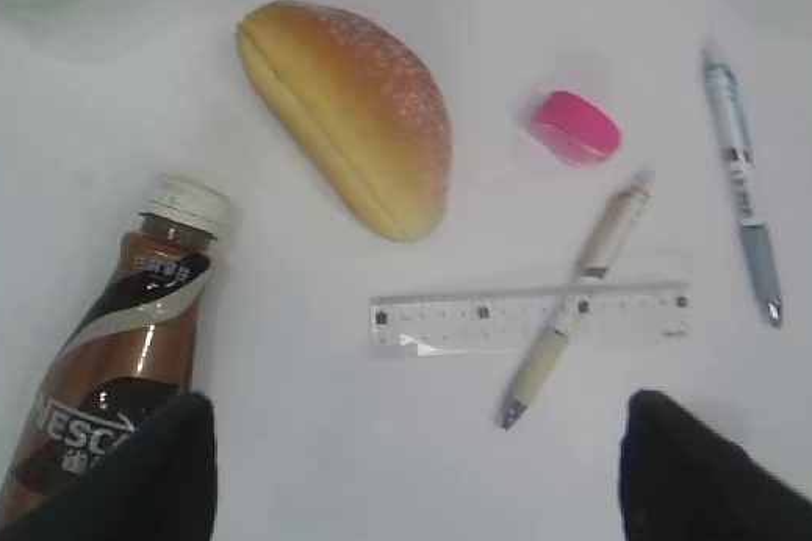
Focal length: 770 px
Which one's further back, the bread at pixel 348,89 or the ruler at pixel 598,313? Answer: The ruler
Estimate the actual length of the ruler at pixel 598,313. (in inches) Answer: 6.6 inches
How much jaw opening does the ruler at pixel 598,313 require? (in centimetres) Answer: 2.6 centimetres
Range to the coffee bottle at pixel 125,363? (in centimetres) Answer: 29.3 centimetres
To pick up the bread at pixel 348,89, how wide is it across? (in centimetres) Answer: 5.8 centimetres
